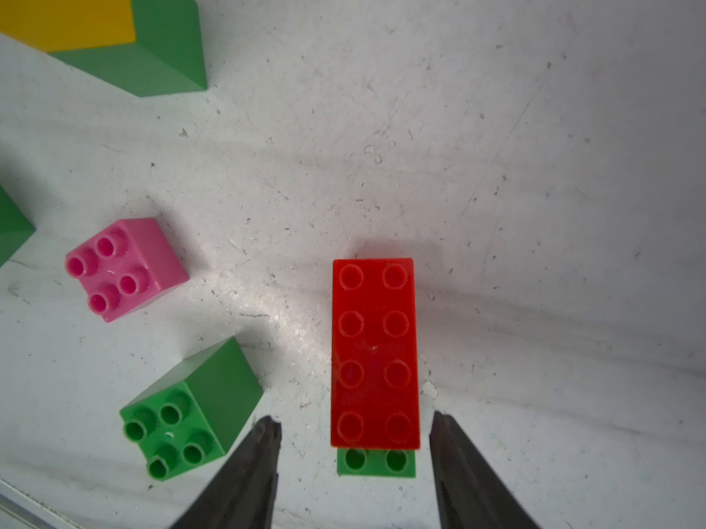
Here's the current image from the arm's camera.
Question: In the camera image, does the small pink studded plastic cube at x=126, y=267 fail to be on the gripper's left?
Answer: no

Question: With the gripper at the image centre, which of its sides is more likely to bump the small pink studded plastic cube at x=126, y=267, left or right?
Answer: left

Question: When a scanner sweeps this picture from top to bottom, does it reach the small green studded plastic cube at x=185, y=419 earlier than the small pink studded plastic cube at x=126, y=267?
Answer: no

